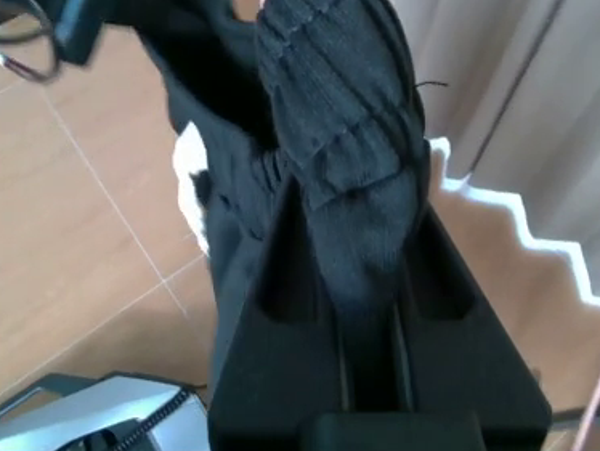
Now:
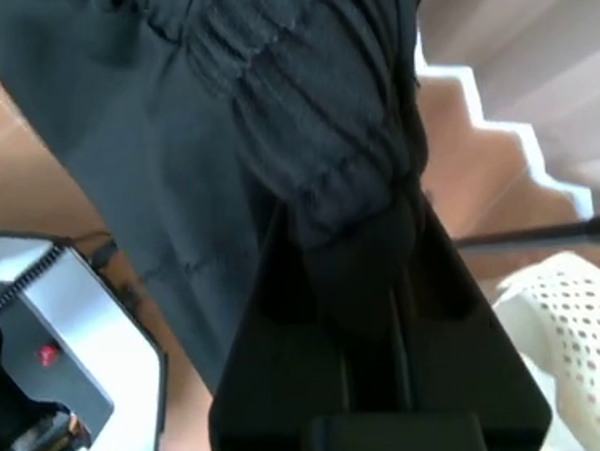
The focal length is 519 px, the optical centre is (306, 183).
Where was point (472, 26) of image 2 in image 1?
[568, 206]
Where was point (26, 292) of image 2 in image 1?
[153, 431]
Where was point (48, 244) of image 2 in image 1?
[177, 389]
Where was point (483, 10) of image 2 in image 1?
[576, 193]
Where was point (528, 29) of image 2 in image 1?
out of view
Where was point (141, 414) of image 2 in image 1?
out of view
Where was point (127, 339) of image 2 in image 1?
out of view
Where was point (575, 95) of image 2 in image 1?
out of view
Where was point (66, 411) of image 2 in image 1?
out of view
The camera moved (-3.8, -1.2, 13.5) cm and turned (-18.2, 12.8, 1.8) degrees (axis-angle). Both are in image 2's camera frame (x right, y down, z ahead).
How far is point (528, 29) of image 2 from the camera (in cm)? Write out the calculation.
Match in image 1: out of view, so can't triangulate
Depth: about 108.1 cm
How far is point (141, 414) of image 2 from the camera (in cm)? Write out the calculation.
Match in image 1: out of view, so can't triangulate
Depth: about 78.7 cm
